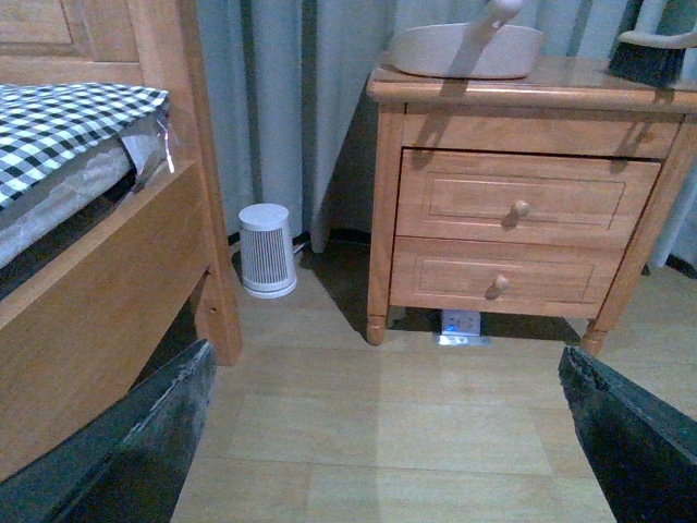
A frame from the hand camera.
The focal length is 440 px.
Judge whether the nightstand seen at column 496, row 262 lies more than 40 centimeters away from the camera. Yes
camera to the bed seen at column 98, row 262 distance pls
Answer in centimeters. 38.6
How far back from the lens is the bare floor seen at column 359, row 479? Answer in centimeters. 65.4
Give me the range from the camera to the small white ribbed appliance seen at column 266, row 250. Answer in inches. 37.3
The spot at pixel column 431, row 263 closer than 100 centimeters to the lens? Yes
